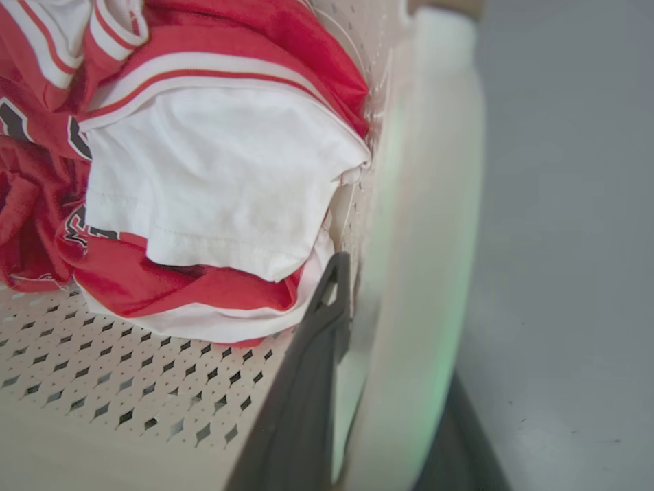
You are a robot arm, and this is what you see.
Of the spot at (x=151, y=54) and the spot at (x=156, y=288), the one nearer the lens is the spot at (x=151, y=54).
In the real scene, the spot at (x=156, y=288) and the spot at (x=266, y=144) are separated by 9.9 cm, point to point.
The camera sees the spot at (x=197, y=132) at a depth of 16.7 cm.
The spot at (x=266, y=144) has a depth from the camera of 16.4 cm.
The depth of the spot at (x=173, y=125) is 16.7 cm.
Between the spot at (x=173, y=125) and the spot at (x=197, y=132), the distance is 1.2 cm.
